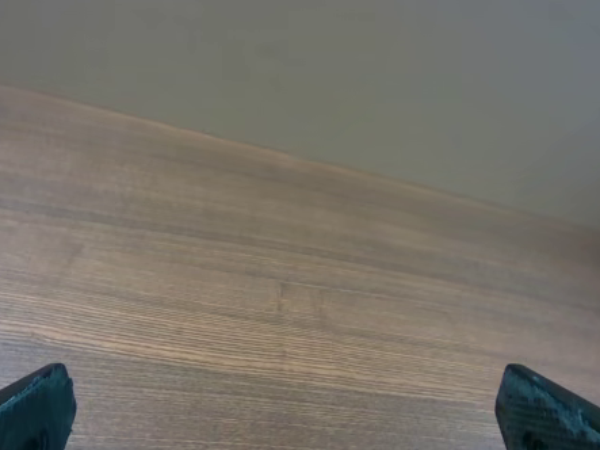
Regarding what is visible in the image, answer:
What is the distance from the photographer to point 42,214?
0.355m

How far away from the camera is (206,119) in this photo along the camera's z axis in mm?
580

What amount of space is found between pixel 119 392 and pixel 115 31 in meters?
0.428

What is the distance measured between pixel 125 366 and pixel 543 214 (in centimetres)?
67.7

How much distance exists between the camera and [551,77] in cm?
57.8

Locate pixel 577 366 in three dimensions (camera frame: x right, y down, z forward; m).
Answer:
(0.259, 0.132, 0.410)

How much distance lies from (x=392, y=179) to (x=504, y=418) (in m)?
0.575

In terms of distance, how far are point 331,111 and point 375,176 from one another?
117 millimetres

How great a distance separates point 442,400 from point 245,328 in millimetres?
154

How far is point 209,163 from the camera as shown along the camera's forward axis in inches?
20.42

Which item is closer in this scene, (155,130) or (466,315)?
(466,315)

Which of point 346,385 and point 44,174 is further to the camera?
point 44,174

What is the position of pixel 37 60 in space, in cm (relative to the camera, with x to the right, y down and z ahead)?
(-31.7, -19.8, 52.1)

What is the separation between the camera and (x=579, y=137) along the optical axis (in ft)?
2.074

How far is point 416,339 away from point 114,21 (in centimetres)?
47.4

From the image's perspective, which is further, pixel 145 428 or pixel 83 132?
pixel 83 132

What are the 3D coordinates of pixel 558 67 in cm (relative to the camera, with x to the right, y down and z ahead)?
(33.2, -20.3, 57.0)

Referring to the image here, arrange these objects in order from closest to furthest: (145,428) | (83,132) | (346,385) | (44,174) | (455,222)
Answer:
(145,428) < (346,385) < (44,174) < (83,132) < (455,222)

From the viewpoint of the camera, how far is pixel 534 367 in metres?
0.388

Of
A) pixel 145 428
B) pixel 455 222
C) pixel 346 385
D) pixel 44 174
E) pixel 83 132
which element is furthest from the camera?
pixel 455 222

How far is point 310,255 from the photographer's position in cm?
42.4

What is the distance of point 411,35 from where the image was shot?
535 millimetres

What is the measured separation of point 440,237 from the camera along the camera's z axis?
539 millimetres
